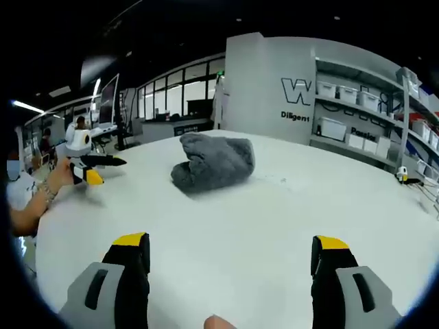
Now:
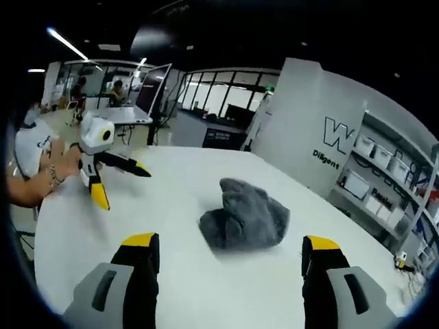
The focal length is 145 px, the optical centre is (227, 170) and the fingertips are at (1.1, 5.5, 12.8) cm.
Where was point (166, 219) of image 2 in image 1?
[143, 186]
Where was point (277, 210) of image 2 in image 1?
[237, 143]
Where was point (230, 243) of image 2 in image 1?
[196, 175]
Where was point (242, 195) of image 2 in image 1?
[198, 138]
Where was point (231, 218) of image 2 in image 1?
[192, 156]
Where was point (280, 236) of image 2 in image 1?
[249, 164]
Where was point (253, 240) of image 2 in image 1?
[218, 169]
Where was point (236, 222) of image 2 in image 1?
[196, 157]
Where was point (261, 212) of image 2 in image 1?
[220, 146]
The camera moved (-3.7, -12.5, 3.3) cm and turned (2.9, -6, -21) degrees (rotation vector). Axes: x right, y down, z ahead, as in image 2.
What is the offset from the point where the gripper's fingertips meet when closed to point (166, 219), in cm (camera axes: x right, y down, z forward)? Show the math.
In image 1: (143, 186)
Lens distortion: too large to triangulate
Depth ≈ 28.9 cm
Right of the camera ≈ -13.7 cm
Down from the camera ≈ 10.9 cm
From the fingertips = (right, down, depth) − fingertips = (-13.7, 10.9, 28.9) − (1.1, 5.5, 12.8) = (-14.8, 5.4, 16.1) cm
Is that point where the fingertips would close? no
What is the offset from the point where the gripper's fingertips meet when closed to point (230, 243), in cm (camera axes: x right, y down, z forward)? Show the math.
In image 1: (196, 175)
Lens distortion: too large to triangulate
Depth ≈ 24.1 cm
Right of the camera ≈ 0.5 cm
Down from the camera ≈ 13.3 cm
From the fingertips = (right, down, depth) − fingertips = (0.5, 13.3, 24.1) − (1.1, 5.5, 12.8) = (-0.6, 7.8, 11.3) cm
Is that point where the fingertips would close? no
